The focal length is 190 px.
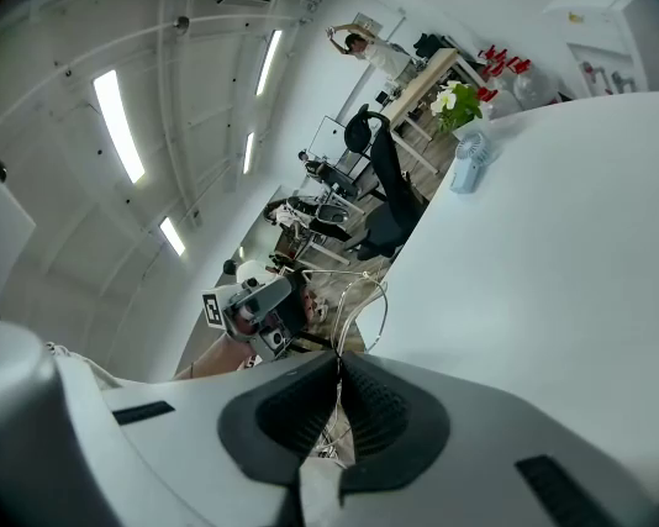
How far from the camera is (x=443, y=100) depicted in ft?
0.82

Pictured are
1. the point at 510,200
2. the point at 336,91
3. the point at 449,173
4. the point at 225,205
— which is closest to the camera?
the point at 510,200

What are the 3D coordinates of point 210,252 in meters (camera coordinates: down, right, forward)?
(-0.280, -3.168, 4.553)

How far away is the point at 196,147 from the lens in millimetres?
3018

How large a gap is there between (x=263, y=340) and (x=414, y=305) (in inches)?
10.51

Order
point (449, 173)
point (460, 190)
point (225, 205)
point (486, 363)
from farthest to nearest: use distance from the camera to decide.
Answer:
point (225, 205), point (449, 173), point (460, 190), point (486, 363)

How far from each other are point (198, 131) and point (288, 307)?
14.374ft

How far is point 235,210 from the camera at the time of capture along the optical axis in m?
4.92

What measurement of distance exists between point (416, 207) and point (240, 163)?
16.687 feet

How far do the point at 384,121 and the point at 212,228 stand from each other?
5.18 metres

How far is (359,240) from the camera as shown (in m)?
1.14

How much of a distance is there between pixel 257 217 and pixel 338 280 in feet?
11.27

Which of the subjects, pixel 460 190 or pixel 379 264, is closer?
pixel 460 190

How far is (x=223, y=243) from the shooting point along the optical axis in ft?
15.54

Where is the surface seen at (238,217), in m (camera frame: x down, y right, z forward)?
(-1.274, -2.571, 4.954)

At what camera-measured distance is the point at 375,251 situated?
124.2 centimetres

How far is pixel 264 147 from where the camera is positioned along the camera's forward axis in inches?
196.48

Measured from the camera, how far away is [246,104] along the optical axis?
3.29m

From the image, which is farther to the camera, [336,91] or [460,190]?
[336,91]

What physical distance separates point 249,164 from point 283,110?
5.619 ft

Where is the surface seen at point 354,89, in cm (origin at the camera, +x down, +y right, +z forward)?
(-397.0, 51.5, 328.4)

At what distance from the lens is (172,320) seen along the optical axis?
3799mm

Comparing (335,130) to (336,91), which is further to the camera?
(335,130)
